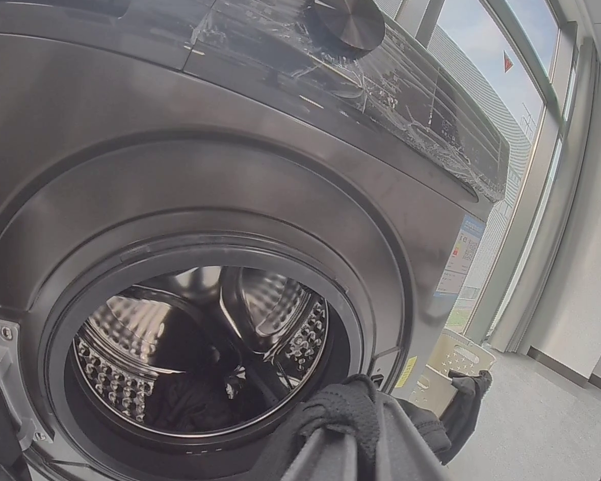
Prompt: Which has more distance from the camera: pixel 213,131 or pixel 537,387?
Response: pixel 537,387

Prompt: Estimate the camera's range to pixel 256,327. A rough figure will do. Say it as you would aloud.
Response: fifty-six centimetres

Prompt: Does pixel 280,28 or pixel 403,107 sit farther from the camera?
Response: pixel 403,107

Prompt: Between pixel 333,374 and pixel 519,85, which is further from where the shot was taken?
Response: pixel 519,85

